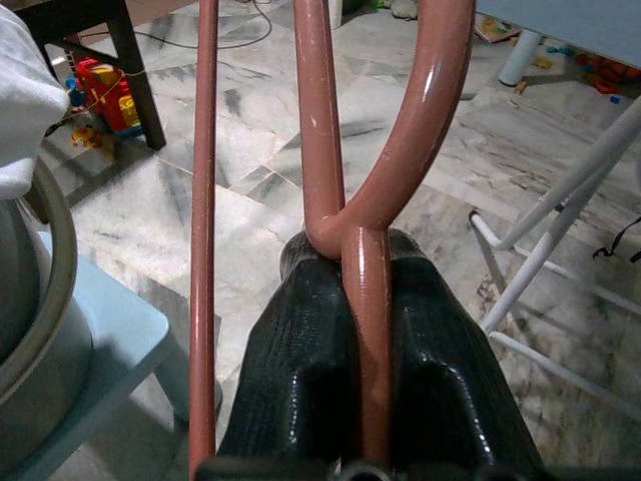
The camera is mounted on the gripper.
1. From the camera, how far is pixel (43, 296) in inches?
13.1
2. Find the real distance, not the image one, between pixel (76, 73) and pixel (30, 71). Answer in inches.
35.4
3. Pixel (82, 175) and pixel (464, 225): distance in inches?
38.8
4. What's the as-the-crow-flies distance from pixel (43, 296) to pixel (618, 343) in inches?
40.1
